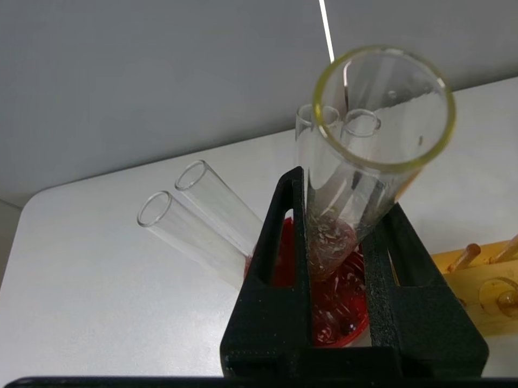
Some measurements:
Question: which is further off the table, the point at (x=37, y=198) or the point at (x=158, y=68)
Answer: The point at (x=158, y=68).

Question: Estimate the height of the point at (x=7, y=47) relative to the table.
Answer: Approx. 16.4 cm.

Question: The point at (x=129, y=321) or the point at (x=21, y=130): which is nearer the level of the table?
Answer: The point at (x=129, y=321).

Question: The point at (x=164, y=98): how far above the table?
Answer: Approx. 7.9 cm.

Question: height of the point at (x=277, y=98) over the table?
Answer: Approx. 4.1 cm.

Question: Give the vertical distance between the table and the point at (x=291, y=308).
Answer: Approx. 21.1 cm.

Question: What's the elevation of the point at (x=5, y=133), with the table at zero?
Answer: Approx. 9.3 cm.

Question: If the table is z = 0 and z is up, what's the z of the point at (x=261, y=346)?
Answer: Approx. 21.7 cm.

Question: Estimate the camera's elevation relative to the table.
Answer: Approx. 29.0 cm.

